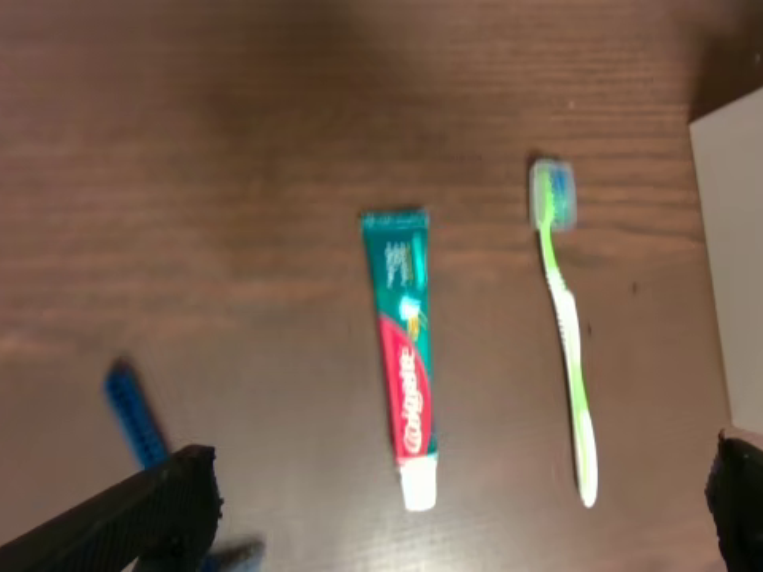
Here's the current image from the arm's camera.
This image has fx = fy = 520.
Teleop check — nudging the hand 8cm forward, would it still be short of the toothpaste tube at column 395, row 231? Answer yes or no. yes
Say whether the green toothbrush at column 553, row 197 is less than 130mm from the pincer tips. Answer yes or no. no
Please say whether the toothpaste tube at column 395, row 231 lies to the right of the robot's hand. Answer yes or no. no
